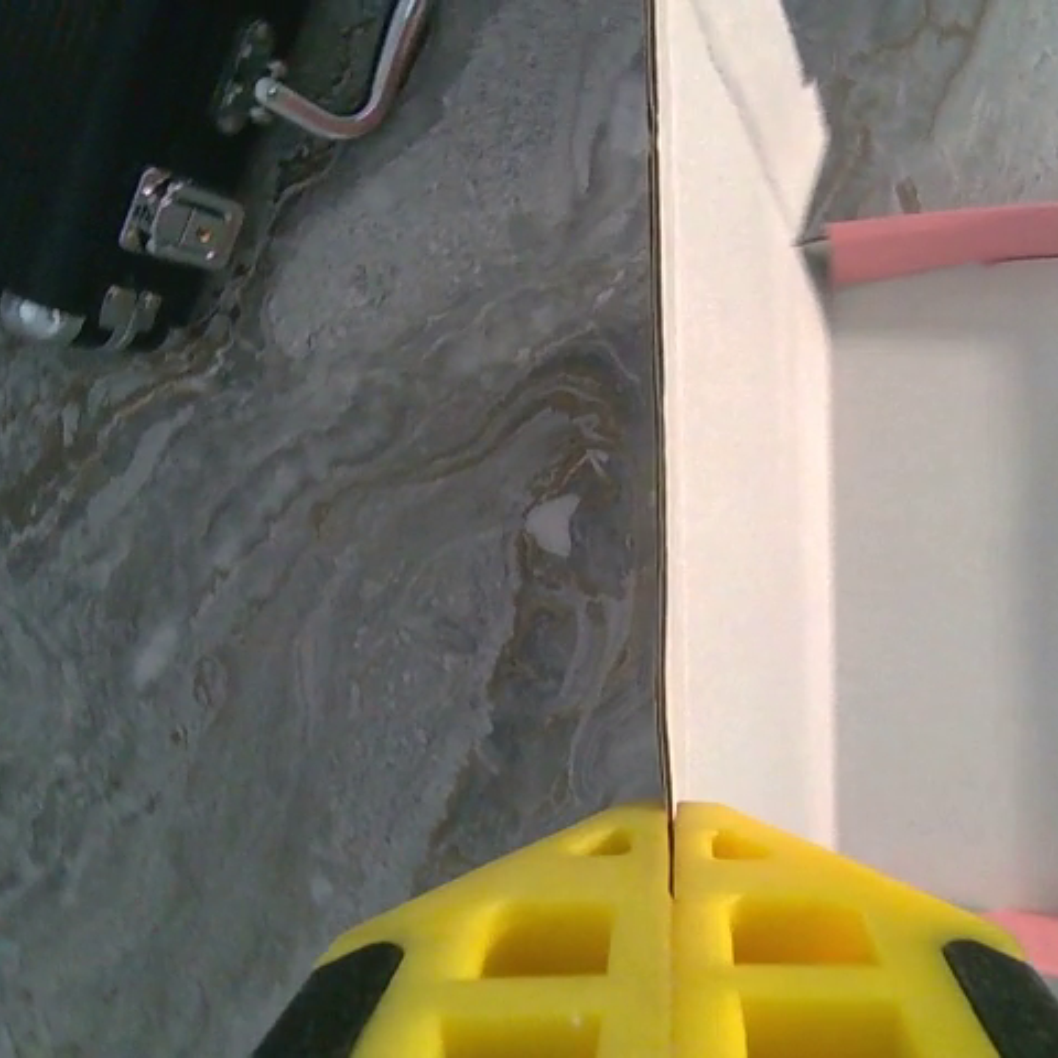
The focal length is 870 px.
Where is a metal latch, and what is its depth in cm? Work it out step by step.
Position in the image: (177, 221)
Opposite edges: (130, 204), (234, 241)
Size in pixels = sqrt((234 - 130)**2 + (241 - 204)**2) = 110 px
Physical size ~ 3.6 cm
Distance from the camera = focal length * physical size / size in pixels = 870 * 3.6 / 110 = 28.5 cm
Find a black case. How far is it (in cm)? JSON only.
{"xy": [76, 100], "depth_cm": 24.4}
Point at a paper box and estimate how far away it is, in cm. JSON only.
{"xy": [1010, 479], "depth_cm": 24.9}
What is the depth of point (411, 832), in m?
0.327
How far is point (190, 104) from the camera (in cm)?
26.0
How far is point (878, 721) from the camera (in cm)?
26.0
